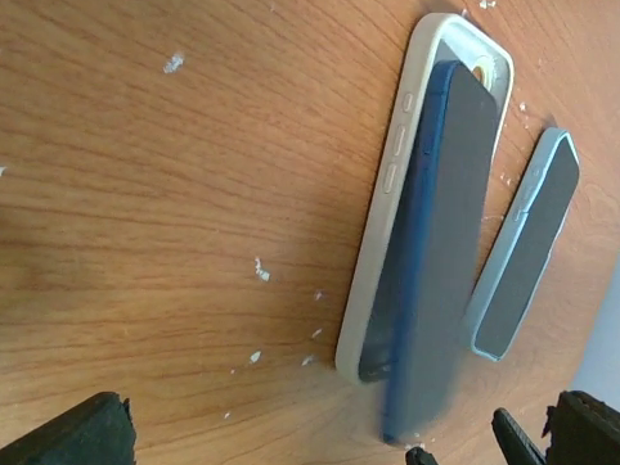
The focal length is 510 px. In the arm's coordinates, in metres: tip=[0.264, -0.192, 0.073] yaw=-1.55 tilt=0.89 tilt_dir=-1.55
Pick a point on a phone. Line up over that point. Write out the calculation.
Phone: pixel (521, 253)
Spot straight below the gripper: (150, 307)
Gap right in the picture ≈ 0.236 m
Gap up in the picture ≈ -0.071 m (measured parallel to the ground, though from here the point appears above the landing spot)
Picture right, in the arm's axes = (cos(yaw), sin(yaw)) = (cos(-1.55), sin(-1.55)) = (0.021, -1.000)
Picture up, in the arm's axes = (-sin(yaw), cos(yaw)) = (1.000, 0.021)
Move = gap right × picture right + gap up × picture up = 0.236 × (0.021, -1.000) + (-0.071) × (1.000, 0.021) = (-0.066, -0.237) m
Goal = tip + move = (0.264, -0.192) + (-0.066, -0.237) = (0.198, -0.429) m
Distance to move = √((-0.066)² + (-0.237)²) = 0.246 m
Already lined up (within 0.02 m)? 0.246 ≥ 0.02, so no
